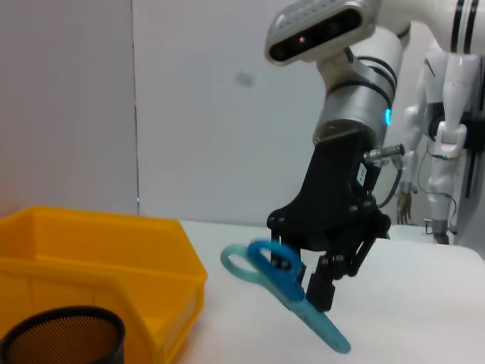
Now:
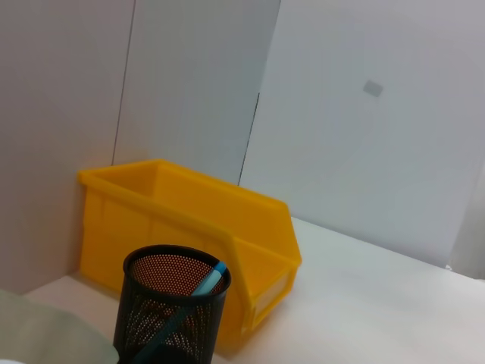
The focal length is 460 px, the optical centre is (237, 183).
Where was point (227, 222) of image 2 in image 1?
[123, 255]
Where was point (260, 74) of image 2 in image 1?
[129, 86]
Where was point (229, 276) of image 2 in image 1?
[123, 327]
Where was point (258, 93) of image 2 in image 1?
[133, 106]
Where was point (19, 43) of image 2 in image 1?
out of view
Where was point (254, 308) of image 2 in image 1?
[161, 346]
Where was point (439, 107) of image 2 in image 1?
[308, 85]
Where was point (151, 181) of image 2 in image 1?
[28, 232]
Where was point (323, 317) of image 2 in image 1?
[242, 322]
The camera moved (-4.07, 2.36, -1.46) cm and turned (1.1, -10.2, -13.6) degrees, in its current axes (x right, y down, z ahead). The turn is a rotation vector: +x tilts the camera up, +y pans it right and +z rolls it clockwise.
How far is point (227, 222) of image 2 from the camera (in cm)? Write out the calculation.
In image 1: (123, 255)
Lens distortion: small
Without the rotation = (123, 255) rotated by (-1.1, 10.2, 13.6) degrees = (192, 243)
Disparity in x = 192 - 227 = -35 px
Pixels from centre = 192 - 237 = -45 px
Depth = (focal length * move right - pixels from centre * move ahead) / disparity = (460 * (-4.07) - (-45) * (-1.46)) / (-35) = (-1872.2 - 65.7) / (-35) = -1937.9 / (-35) = 55.4 cm
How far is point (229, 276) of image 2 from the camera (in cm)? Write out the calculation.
In image 1: (123, 327)
Lens distortion: small
Without the rotation = (123, 327) rotated by (-1.1, 10.2, 13.6) degrees = (175, 311)
Disparity in x = 175 - 229 = -54 px
Pixels from centre = 175 - 237 = -62 px
Depth = (focal length * move right - pixels from centre * move ahead) / disparity = (460 * (-4.07) - (-62) * (-1.46)) / (-54) = (-1872.2 - 90.52) / (-54) = -1962.72 / (-54) = 36.3 cm
